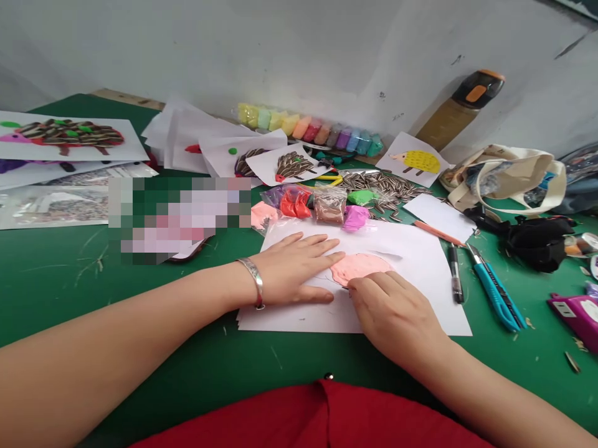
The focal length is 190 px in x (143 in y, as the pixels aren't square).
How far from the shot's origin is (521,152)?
0.31 m

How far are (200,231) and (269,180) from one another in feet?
0.49

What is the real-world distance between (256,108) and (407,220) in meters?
0.41

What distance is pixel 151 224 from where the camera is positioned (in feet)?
0.88

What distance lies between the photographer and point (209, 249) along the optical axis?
26.7cm

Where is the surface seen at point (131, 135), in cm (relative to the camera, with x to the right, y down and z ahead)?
(-25.0, -17.9, 33.8)

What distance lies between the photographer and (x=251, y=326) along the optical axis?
21.5 cm

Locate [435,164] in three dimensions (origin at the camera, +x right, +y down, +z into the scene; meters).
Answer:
(0.313, -0.183, 0.399)

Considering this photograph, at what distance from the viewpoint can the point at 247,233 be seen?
31.9cm

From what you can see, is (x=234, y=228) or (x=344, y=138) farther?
(x=344, y=138)

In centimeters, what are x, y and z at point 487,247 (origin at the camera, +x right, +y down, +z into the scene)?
(37.4, 6.2, 32.9)

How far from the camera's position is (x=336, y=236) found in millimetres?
300

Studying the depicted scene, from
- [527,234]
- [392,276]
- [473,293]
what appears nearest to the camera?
[392,276]

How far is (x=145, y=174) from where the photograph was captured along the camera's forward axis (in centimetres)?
32.0

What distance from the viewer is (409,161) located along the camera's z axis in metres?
0.41

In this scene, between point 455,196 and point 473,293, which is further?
point 455,196

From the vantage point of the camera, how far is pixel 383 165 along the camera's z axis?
0.43m

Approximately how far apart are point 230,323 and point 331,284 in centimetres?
12.3

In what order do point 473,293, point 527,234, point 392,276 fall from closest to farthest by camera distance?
point 392,276 < point 473,293 < point 527,234

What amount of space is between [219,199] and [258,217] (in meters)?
0.07

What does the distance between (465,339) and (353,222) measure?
25.9cm

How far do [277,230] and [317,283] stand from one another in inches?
4.29
